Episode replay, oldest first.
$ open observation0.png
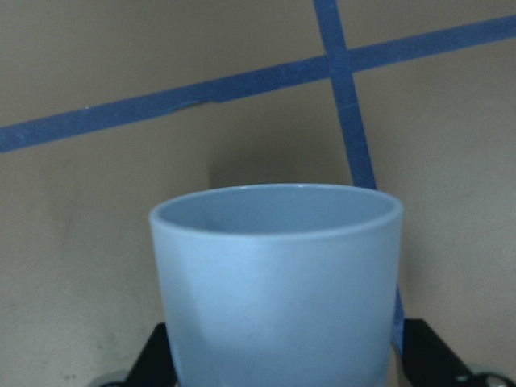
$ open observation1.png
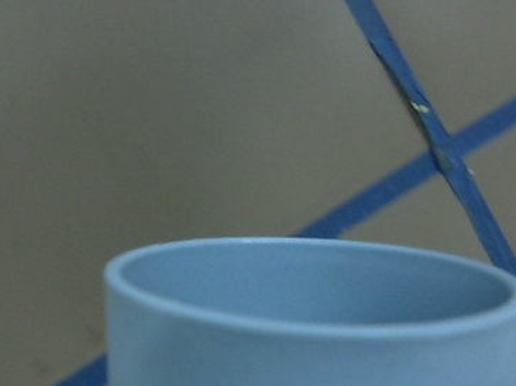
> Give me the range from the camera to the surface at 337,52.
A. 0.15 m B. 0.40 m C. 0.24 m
C
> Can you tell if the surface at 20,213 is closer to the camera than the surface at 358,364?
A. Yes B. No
B
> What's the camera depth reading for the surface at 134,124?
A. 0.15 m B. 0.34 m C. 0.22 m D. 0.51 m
C
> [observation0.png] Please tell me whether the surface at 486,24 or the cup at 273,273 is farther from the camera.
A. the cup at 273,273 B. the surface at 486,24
B
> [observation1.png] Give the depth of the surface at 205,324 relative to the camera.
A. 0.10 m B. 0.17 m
A
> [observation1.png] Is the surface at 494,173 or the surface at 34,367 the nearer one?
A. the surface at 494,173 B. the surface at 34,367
B
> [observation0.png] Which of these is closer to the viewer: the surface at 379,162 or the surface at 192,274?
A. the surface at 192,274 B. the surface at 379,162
A
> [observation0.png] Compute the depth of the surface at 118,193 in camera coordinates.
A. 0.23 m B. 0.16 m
B
